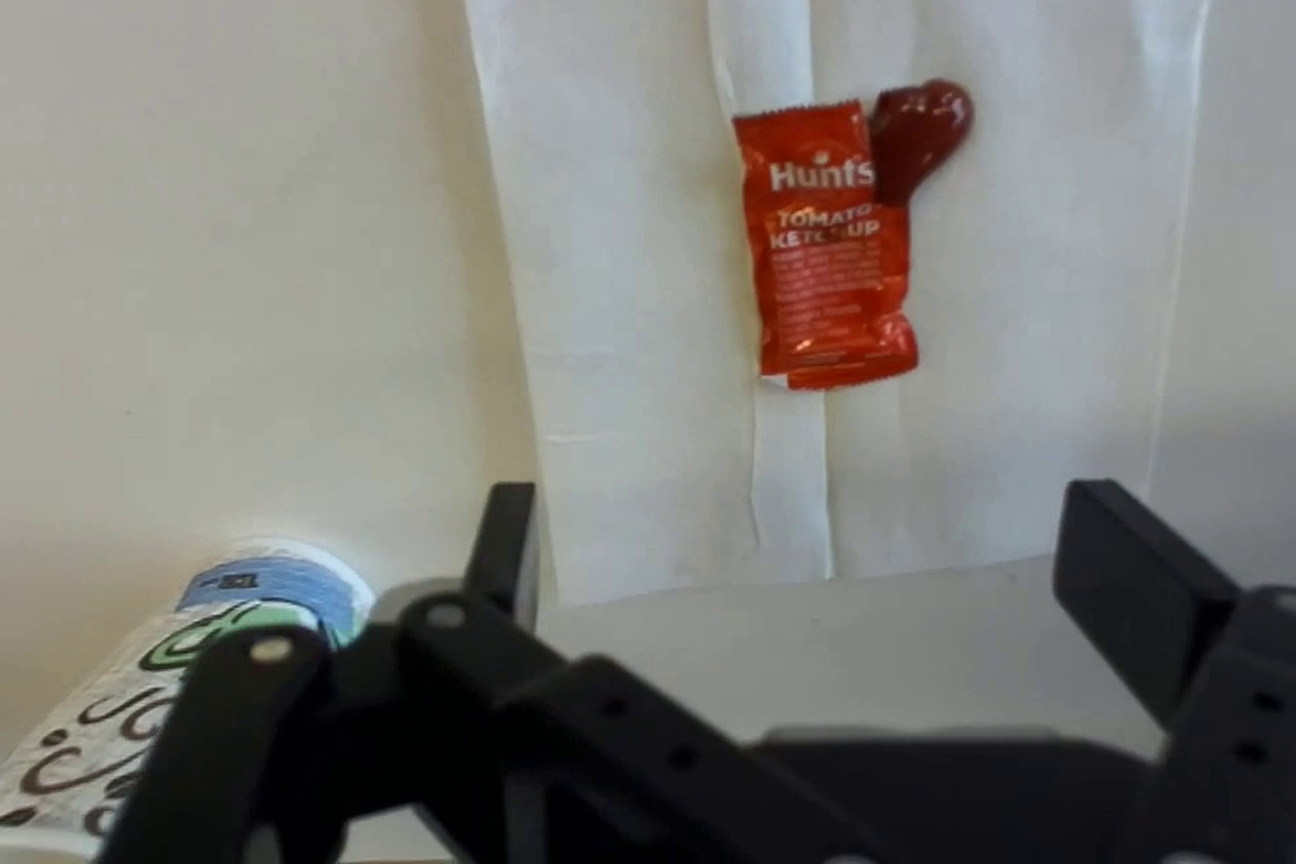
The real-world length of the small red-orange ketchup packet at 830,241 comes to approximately 68 mm.
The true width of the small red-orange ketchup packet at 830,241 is 36 mm.
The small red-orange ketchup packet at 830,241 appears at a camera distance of 229 mm.
